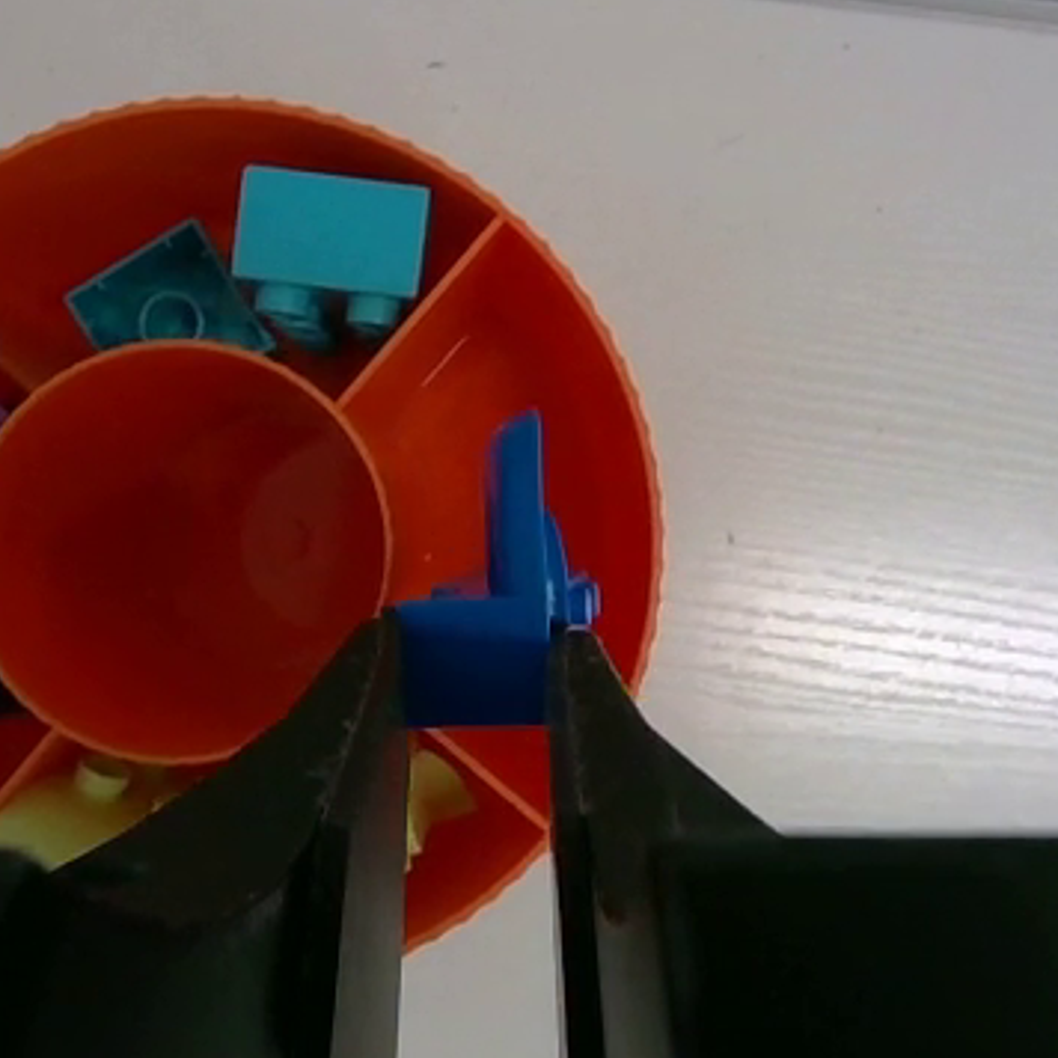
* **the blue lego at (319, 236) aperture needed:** 3.0 centimeters
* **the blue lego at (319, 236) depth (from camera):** 19.6 centimeters
